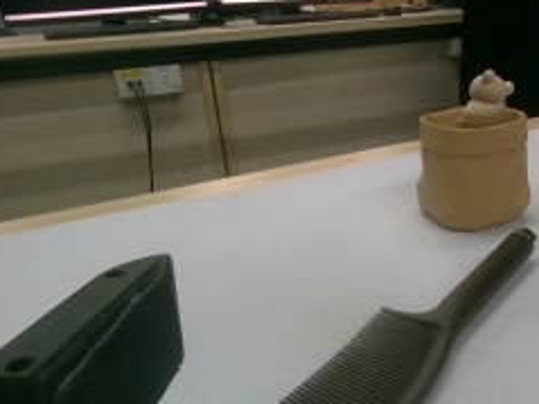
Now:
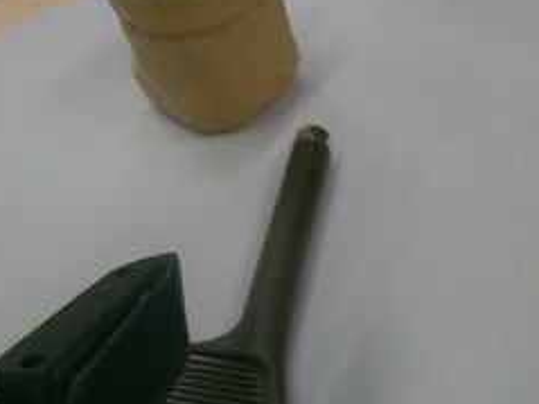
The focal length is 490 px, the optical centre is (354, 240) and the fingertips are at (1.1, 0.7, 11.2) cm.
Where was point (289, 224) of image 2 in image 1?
[489, 270]
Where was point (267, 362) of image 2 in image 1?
[444, 329]
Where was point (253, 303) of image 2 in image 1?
[448, 300]
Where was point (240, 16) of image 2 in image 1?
[494, 153]
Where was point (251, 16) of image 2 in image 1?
[502, 156]
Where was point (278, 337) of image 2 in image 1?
[458, 320]
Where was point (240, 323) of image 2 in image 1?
[435, 309]
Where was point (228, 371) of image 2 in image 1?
[417, 328]
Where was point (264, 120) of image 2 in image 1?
[493, 231]
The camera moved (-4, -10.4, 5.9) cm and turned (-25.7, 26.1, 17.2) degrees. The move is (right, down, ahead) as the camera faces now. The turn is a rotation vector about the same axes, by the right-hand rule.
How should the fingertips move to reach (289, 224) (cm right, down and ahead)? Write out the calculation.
Match in image 1: (489, 270)
Lens distortion: small
With the camera's turn undone = (489, 270) rotated by (25.7, -26.1, -17.2) degrees = (230, 31)
Parallax in y = 31 − 224 = -193 px
Pixels from centre = 31 − 240 = -209 px
Depth = (focal length × move down − pixels from centre × move ahead) / parallax = (490 × (-10.4) − (-209) × 5.9) / (-193) = (-5096 − (-1233.1)) / (-193) = -3862.9 / (-193) = 20.0 cm
Right of the camera = (x − centre x) × depth / focal length = (289 − 354) × 20.0 / 490 = -2.7 cm
Down from the camera = (y − centre y) × depth / focal length = (224 − 240) × 20.0 / 490 = -0.7 cm
Offset = (right, down, depth) − fingertips = (-2.7, -0.7, 20.0) − (1.1, 0.7, 11.2) = (-3.8, -1.4, 8.8) cm
Between the fingers? no
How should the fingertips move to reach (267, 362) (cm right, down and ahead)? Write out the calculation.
Match in image 1: (444, 329)
Lens distortion: small
With the camera's turn undone = (444, 329) rotated by (25.7, -26.1, -17.2) degrees = (204, 107)
Parallax in y = 107 − 362 = -255 px
Pixels from centre = 107 − 240 = -133 px
Depth = (focal length × move down − pixels from centre × move ahead) / parallax = (490 × (-10.4) − (-133) × 5.9) / (-255) = (-5096 − (-784.7)) / (-255) = -4311.3 / (-255) = 16.9 cm
Right of the camera = (x − centre x) × depth / focal length = (267 − 354) × 16.9 / 490 = -3.0 cm
Down from the camera = (y − centre y) × depth / focal length = (362 − 240) × 16.9 / 490 = 4.2 cm
Offset = (right, down, depth) − fingertips = (-3.0, 4.2, 16.9) − (1.1, 0.7, 11.2) = (-4.1, 3.5, 5.7) cm
Between the fingers? no
